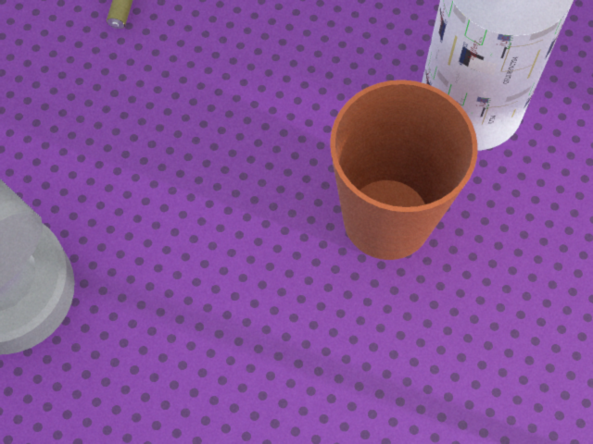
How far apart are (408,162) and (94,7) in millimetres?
270

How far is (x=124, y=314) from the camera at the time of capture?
2.282 feet

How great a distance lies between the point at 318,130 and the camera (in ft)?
2.46

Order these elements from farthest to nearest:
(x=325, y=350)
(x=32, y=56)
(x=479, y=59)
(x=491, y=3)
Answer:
(x=32, y=56)
(x=325, y=350)
(x=479, y=59)
(x=491, y=3)

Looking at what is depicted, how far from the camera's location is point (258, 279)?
2.314 ft

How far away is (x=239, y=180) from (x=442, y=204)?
180mm

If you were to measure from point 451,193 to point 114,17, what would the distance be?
30.7 cm

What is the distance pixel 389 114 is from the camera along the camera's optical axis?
25.94 inches

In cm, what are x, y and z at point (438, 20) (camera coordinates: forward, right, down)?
(65.4, 8.9, -12.6)

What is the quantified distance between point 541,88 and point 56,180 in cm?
35.5

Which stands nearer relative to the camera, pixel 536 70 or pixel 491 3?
pixel 491 3

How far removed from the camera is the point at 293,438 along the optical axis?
0.66 m

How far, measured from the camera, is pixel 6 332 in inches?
25.76

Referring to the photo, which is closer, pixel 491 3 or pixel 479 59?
pixel 491 3

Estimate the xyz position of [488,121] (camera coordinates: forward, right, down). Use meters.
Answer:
(0.703, 0.129, -0.068)

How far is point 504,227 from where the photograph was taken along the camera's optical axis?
0.72 metres

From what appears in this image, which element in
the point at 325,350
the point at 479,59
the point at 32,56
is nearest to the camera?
the point at 479,59

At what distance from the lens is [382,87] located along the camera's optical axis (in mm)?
632

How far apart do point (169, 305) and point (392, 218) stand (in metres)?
0.17

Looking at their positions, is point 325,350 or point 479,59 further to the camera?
point 325,350

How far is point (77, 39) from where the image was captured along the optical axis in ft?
2.55

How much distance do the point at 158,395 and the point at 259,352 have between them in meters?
0.07

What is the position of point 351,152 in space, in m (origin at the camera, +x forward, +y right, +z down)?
(0.672, 0.035, -0.045)
